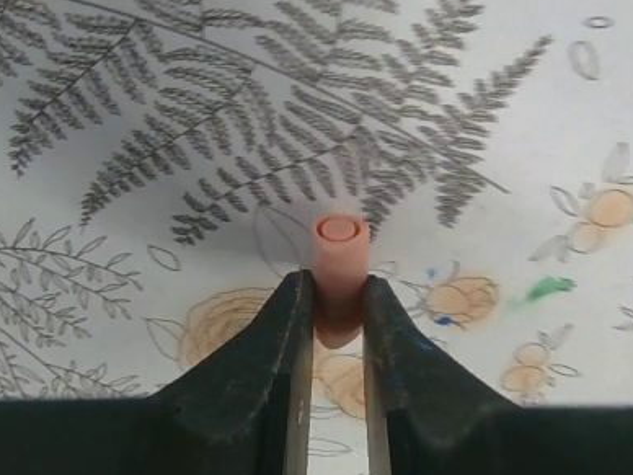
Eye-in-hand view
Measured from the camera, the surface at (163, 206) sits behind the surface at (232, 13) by 1.0 in.
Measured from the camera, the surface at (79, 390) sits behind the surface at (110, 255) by 1.1 in.
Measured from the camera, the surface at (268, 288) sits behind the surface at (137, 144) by 1.0 in.
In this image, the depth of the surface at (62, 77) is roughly 5.1 in.
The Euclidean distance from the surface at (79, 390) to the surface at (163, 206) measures 2.7 in.
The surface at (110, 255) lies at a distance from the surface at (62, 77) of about 1.8 in.
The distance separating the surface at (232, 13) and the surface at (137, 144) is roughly 1.4 in.
